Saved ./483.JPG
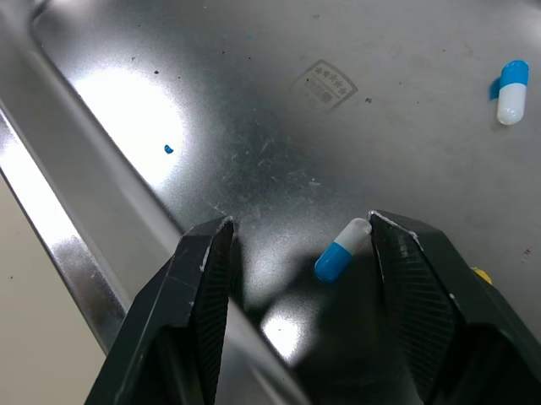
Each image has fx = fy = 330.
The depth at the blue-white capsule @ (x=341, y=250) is 98mm.
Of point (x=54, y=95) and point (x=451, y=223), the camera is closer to point (x=451, y=223).
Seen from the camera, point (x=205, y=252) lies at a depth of 79mm.
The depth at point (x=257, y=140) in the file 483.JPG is 116mm.
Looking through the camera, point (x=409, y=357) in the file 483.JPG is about 83mm away.
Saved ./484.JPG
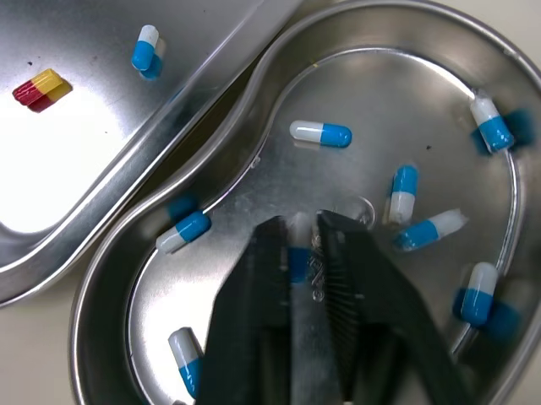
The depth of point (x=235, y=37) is 117mm.
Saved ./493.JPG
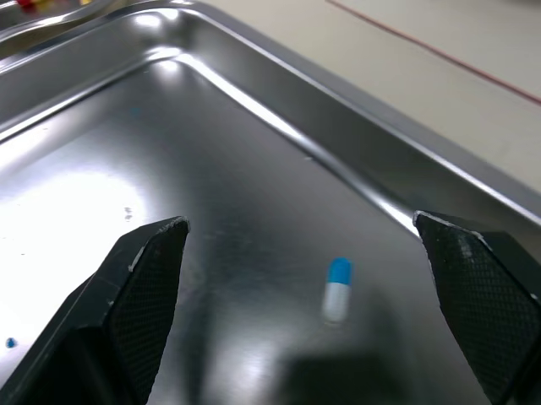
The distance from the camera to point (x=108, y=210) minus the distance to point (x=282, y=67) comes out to -22mm.
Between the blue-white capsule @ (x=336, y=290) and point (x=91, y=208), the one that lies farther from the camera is point (x=91, y=208).
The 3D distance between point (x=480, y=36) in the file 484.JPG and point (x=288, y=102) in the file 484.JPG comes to 70mm.
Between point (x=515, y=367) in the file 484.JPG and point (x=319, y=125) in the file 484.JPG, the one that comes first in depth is point (x=515, y=367) in the file 484.JPG.
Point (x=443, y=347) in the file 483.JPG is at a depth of 62mm.
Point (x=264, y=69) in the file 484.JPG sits 112mm from the camera.
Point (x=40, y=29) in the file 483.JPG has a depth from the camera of 147mm.
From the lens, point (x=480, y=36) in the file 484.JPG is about 112mm away.
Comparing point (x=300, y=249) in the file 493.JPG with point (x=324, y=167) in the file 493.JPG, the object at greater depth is point (x=324, y=167) in the file 493.JPG.
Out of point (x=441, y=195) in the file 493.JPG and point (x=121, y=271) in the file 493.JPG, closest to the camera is point (x=121, y=271) in the file 493.JPG.
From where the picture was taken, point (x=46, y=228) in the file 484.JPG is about 124mm away.
